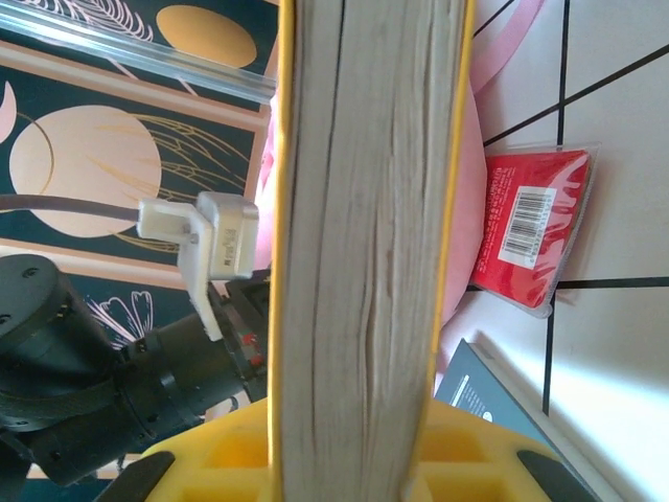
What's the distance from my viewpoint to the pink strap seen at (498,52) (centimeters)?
28.6cm
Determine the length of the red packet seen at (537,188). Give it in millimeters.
83mm
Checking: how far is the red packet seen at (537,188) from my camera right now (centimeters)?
21.4cm
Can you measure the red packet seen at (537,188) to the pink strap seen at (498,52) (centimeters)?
12.9cm
